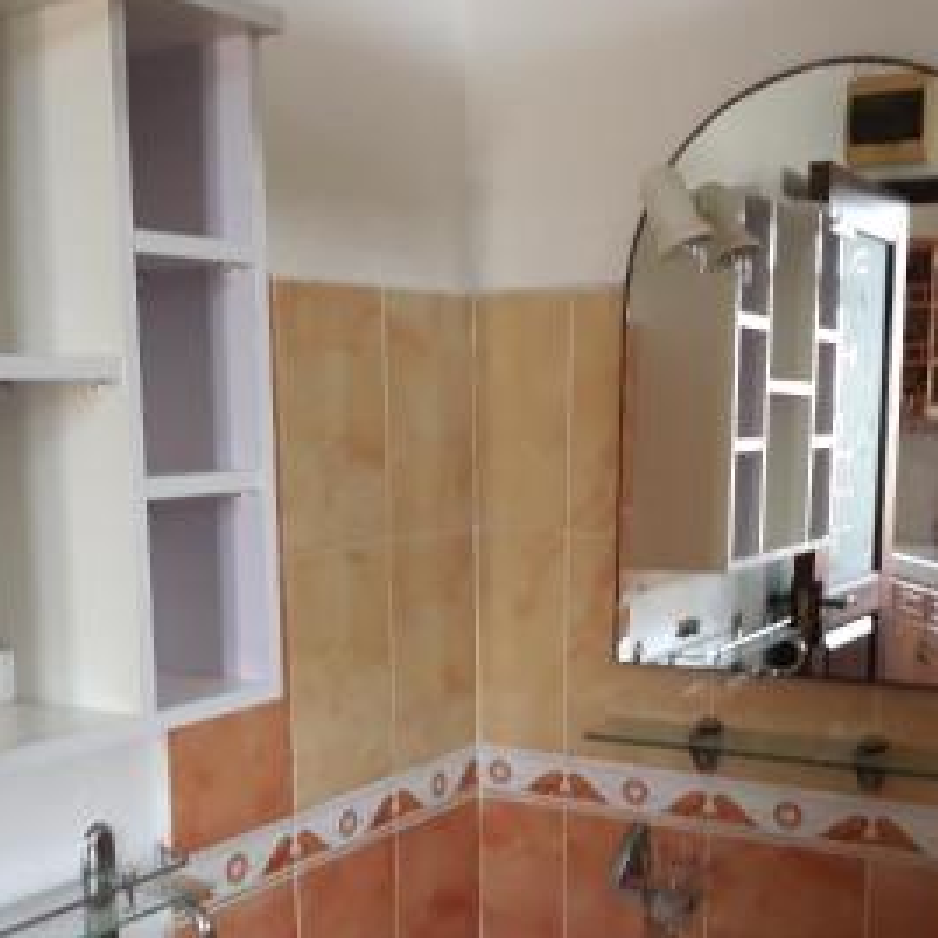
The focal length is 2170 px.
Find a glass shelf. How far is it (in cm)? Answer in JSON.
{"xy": [799, 750], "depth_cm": 240.2}
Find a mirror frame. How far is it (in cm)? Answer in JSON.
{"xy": [897, 376], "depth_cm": 228.8}
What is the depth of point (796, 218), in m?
2.316
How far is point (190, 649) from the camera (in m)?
2.020
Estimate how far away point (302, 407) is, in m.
2.282
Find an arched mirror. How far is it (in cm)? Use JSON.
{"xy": [841, 390], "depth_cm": 232.3}
